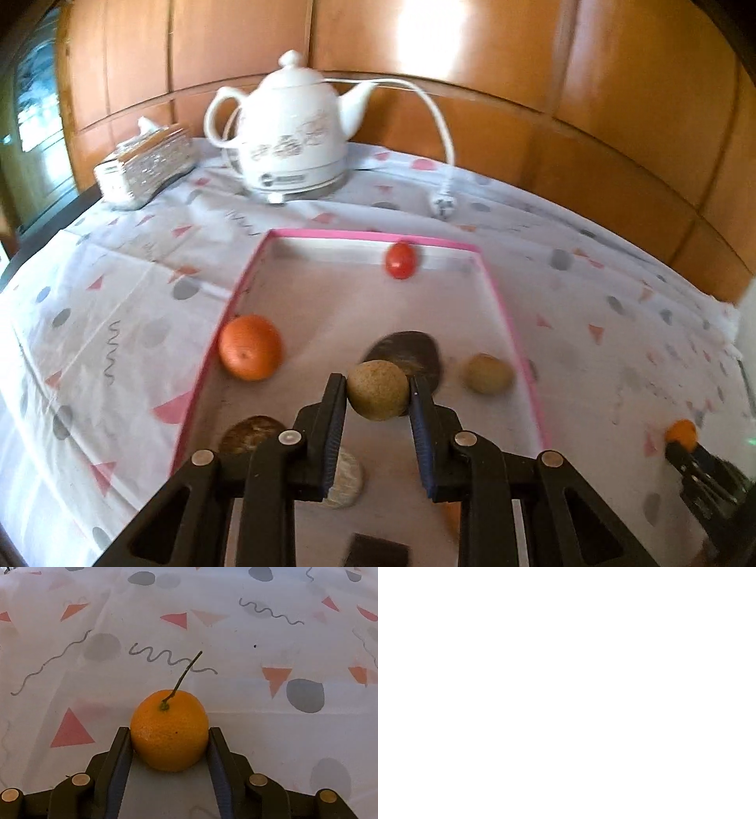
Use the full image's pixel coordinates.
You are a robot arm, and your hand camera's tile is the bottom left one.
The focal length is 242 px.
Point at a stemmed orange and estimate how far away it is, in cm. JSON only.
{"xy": [169, 733], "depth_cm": 10.2}
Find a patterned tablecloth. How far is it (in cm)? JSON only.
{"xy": [253, 639], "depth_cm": 18.4}
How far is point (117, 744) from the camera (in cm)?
10.0
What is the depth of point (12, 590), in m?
0.247
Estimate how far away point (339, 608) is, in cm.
22.1
